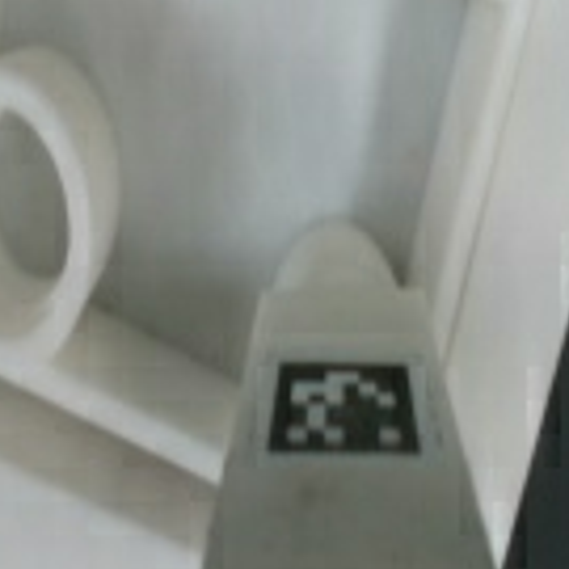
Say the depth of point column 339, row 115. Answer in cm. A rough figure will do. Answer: It's about 15 cm away.
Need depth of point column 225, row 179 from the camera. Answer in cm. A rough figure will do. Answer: That's 15 cm.
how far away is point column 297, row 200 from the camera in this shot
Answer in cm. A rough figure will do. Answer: Looks like 15 cm.
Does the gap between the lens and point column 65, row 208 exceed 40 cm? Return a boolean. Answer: False
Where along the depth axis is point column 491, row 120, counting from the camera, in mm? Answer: Looks like 125 mm.
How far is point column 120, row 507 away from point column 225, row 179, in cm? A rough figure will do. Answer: 5 cm
